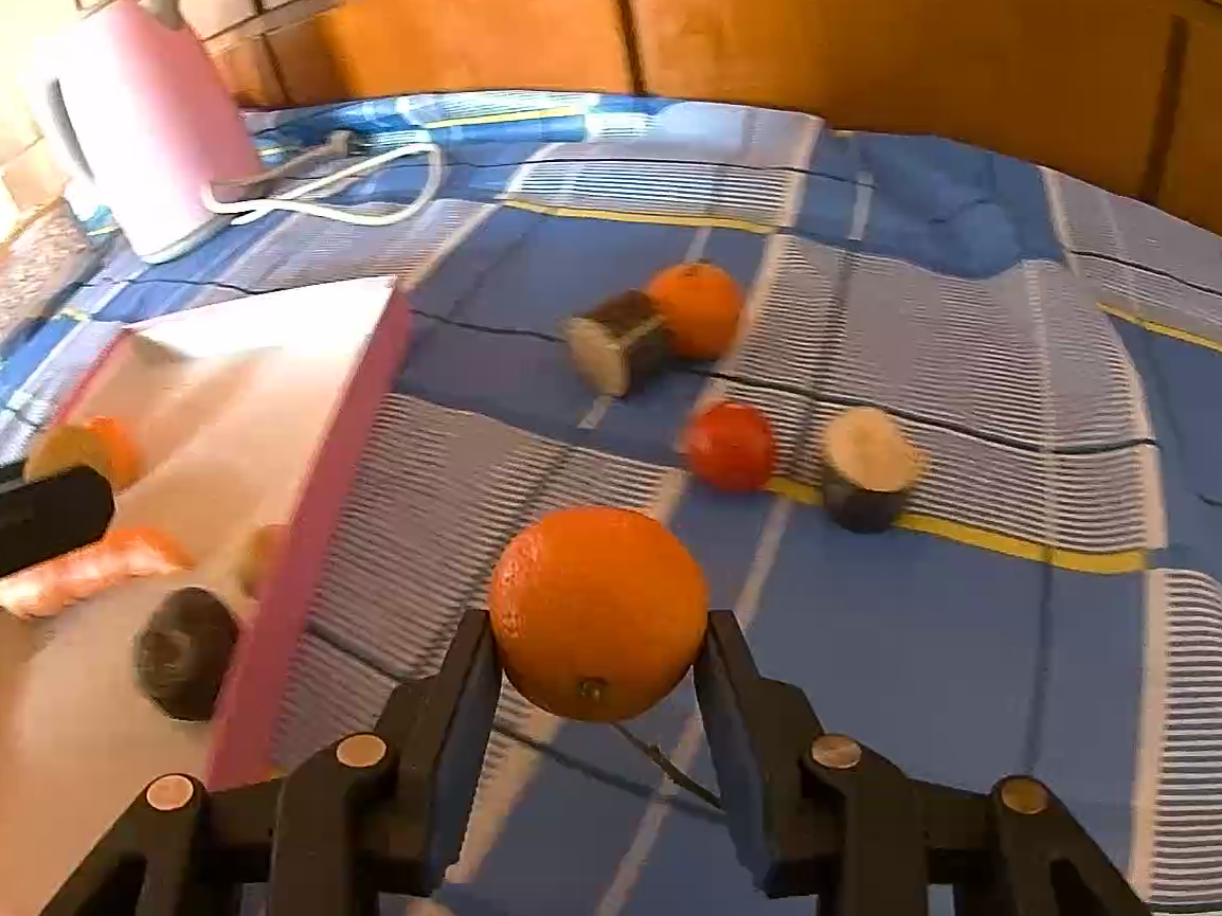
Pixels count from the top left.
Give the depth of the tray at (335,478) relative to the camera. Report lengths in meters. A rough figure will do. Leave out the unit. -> 0.22
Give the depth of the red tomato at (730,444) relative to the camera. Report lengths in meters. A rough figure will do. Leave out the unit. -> 0.20
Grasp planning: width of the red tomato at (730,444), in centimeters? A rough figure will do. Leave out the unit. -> 3
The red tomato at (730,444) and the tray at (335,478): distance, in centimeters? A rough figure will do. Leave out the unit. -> 14
